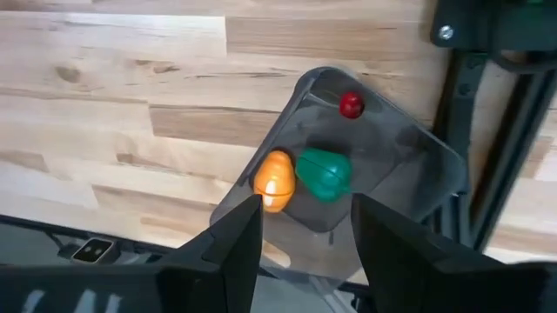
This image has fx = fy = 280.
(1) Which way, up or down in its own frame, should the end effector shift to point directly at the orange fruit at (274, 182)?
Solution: Move down.
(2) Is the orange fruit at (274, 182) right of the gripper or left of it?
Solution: Should be left.
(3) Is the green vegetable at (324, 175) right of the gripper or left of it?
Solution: Should be right.
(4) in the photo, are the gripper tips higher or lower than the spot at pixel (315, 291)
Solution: The gripper tips are higher in the photo.
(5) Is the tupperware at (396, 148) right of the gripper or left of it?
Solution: Should be right.
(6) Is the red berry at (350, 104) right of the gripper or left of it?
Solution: Should be right.
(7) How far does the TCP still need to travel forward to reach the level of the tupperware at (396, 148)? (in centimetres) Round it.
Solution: Estimated 17 cm.
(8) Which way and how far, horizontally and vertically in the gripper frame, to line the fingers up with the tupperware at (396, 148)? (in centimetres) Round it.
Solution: Go 10 cm to the right and 4 cm down.
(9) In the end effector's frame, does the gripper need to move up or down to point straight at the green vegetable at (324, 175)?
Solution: Move down.
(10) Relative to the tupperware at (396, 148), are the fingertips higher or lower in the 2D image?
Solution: In the 2D image, the fingertips appear lower than the tupperware at (396, 148).
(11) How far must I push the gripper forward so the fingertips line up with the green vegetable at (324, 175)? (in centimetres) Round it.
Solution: 15 cm or so.
